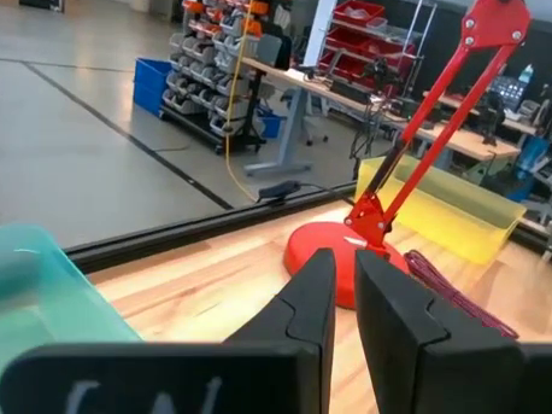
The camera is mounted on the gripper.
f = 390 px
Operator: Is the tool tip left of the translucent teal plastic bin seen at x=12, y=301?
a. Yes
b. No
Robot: b
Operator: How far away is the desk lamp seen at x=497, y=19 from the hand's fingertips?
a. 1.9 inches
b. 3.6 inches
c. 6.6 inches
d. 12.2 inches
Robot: d
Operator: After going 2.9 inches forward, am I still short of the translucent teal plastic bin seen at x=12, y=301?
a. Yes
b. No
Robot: a
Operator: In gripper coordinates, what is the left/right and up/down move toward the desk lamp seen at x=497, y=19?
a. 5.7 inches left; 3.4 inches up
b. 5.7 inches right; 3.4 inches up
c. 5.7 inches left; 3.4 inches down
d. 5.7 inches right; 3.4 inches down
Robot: b
